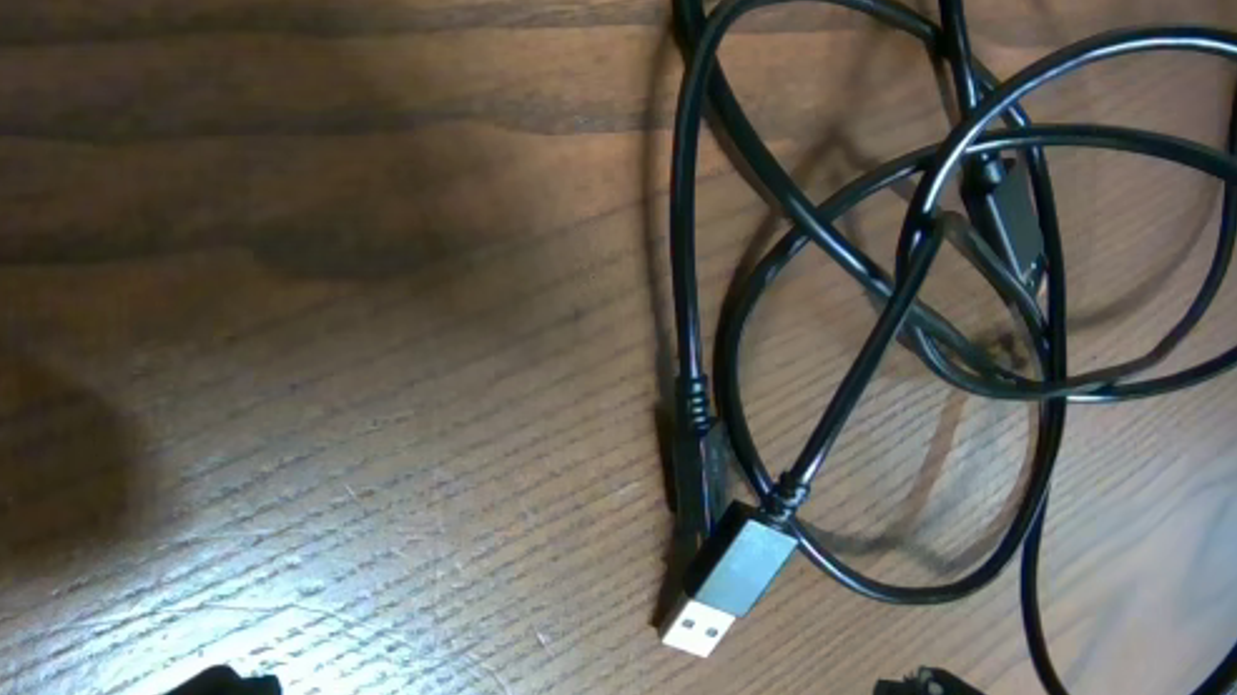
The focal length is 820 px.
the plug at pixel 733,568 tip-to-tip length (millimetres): 33
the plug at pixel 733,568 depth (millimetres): 165
